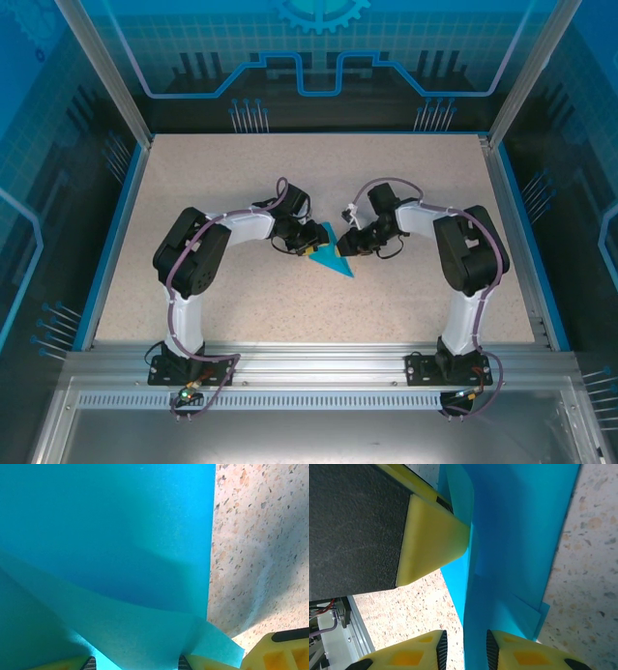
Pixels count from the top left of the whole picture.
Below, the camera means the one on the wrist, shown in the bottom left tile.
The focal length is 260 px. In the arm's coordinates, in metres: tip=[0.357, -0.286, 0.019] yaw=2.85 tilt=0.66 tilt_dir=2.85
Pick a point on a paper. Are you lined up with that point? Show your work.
Paper: at (118, 532)
Where the gripper would land if lowered vertically: (122, 653)
Offset right in the image ≈ 0.000 m
Offset up in the image ≈ 0.049 m
Image right, in the arm's axes = (cos(yaw), sin(yaw)) = (cos(2.85), sin(2.85)) = (-0.958, 0.287)
Image up, in the arm's axes = (-sin(yaw), cos(yaw)) = (-0.287, -0.958)
Move = offset right * image right + offset up * image up = 0.000 * (-0.958, 0.287) + 0.049 * (-0.287, -0.958) = (-0.014, -0.047) m
Goal = tip + move = (0.357, -0.286) + (-0.014, -0.047) = (0.343, -0.333) m
Distance to move = sqrt((-0.014)^2 + (-0.047)^2) = 0.049 m
Lined up (within 0.02 m)? 0.049 >= 0.02, so no
